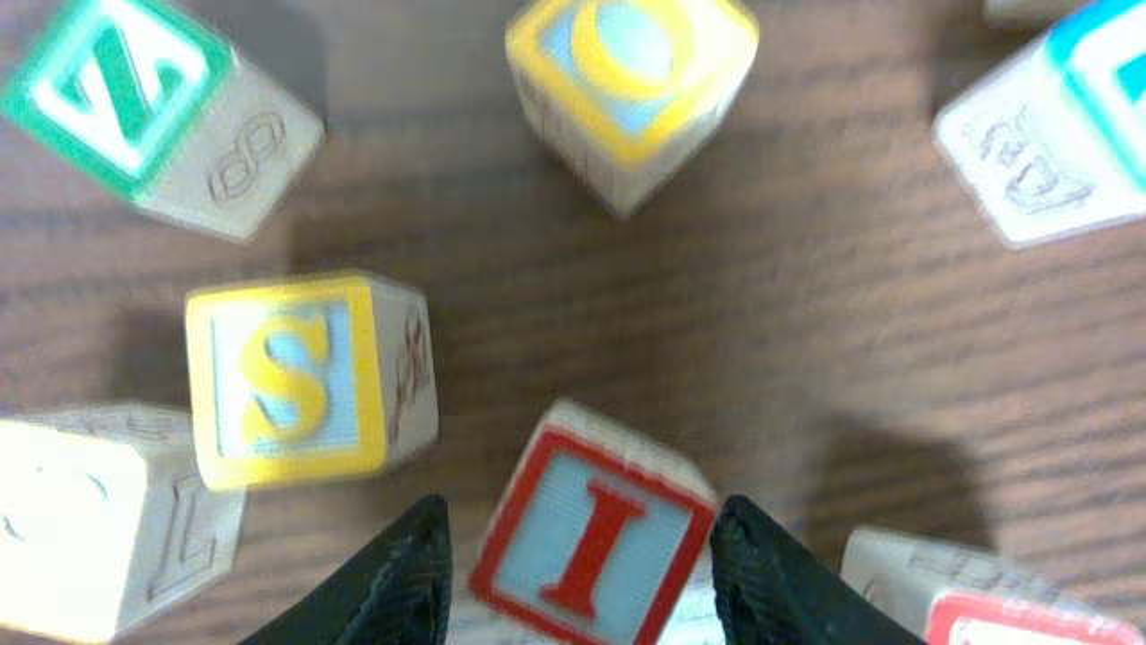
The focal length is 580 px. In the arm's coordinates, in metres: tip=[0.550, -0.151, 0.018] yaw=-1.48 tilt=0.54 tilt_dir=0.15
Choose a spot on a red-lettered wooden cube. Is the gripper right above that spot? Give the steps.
Red-lettered wooden cube: at (606, 513)
Where the gripper would land: (571, 529)
Offset right in the image: about 0.006 m
Offset up in the image: about 0.006 m
Image right, in the arm's axes = (cos(yaw), sin(yaw)) = (cos(-1.48), sin(-1.48)) = (0.091, -0.996)
Image up, in the arm's axes = (-sin(yaw), cos(yaw)) = (0.996, 0.091)
Move = offset right * image right + offset up * image up = 0.006 * (0.091, -0.996) + 0.006 * (0.996, 0.091) = (0.007, -0.005) m
Target = tip + move = (0.550, -0.151) + (0.007, -0.005) = (0.557, -0.156) m
Length of the move = sqrt(0.007^2 + (-0.005)^2) = 0.009 m
Lined up (within 0.02 m)? 0.009 < 0.02, so yes
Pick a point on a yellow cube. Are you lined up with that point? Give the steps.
Yellow cube: at (308, 346)
Where the gripper would land: (571, 529)
Offset right in the image: about -0.041 m
Offset up in the image: about 0.029 m
Image right, in the arm's axes = (cos(yaw), sin(yaw)) = (cos(-1.48), sin(-1.48)) = (0.091, -0.996)
Image up, in the arm's axes = (-sin(yaw), cos(yaw)) = (0.996, 0.091)
Move = offset right * image right + offset up * image up = -0.041 * (0.091, -0.996) + 0.029 * (0.996, 0.091) = (0.025, 0.043) m
Target = tip + move = (0.550, -0.151) + (0.025, 0.043) = (0.575, -0.108) m
Length of the move = sqrt(0.025^2 + 0.043^2) = 0.050 m
Lined up (within 0.02 m)? 0.050 >= 0.02, so no
